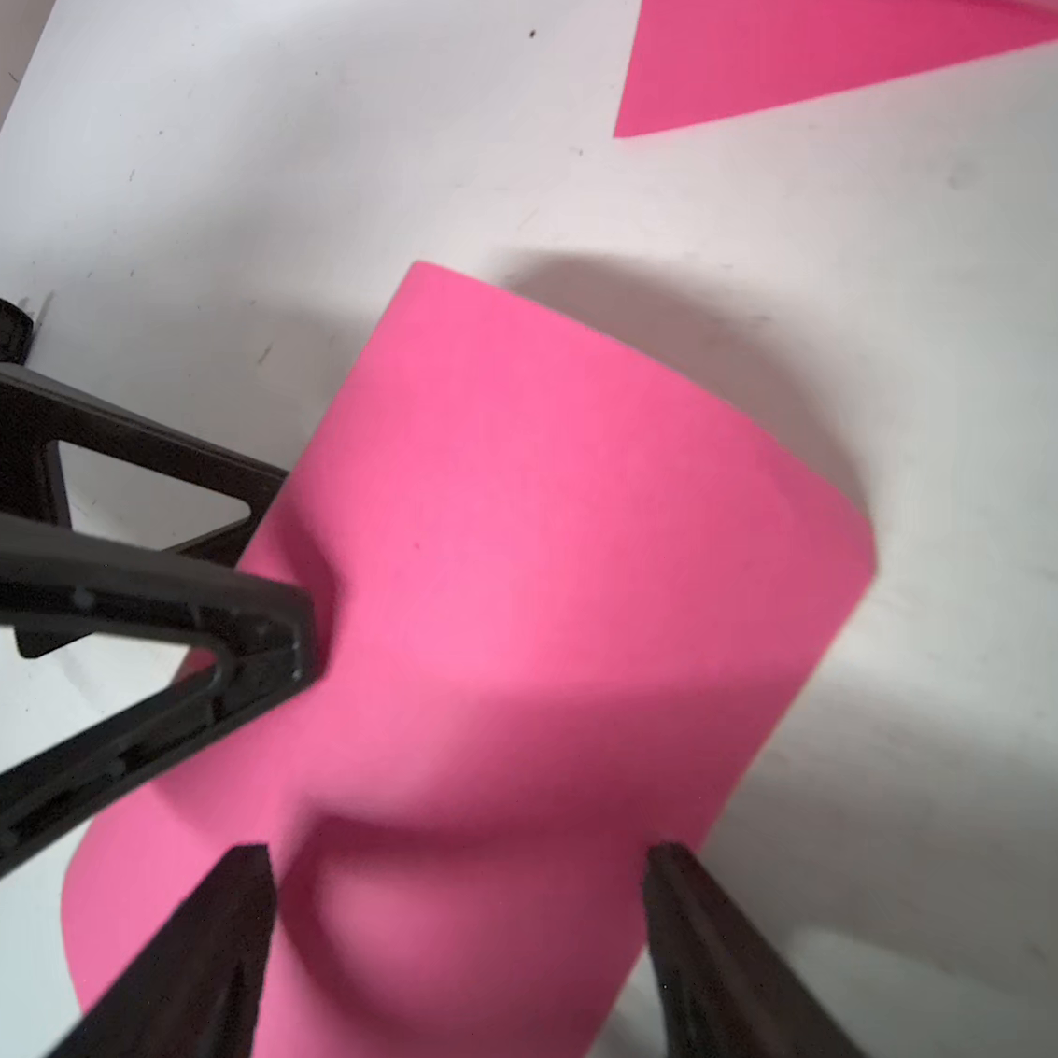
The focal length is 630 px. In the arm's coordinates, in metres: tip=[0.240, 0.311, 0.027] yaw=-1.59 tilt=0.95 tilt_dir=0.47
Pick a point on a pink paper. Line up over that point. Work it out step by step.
Pink paper: at (445, 517)
Where the gripper would land: (523, 858)
Offset right in the picture ≈ 0.006 m (measured parallel to the ground, though from here the point appears left of the landing spot)
Offset up in the picture ≈ 0.048 m
Picture right, in the arm's axes = (cos(yaw), sin(yaw)) = (cos(-1.59), sin(-1.59)) = (-0.019, -1.000)
Picture up, in the arm's axes = (-sin(yaw), cos(yaw)) = (1.000, -0.019)
Move = offset right * picture right + offset up * picture up = 0.006 * (-0.019, -1.000) + 0.048 * (1.000, -0.019) = (0.048, -0.007) m
Goal = tip + move = (0.240, 0.311) + (0.048, -0.007) = (0.288, 0.304) m
Distance to move = sqrt(0.048^2 + (-0.007)^2) = 0.049 m
Lined up before moving (within 0.02 m)? 0.049 >= 0.02, so no
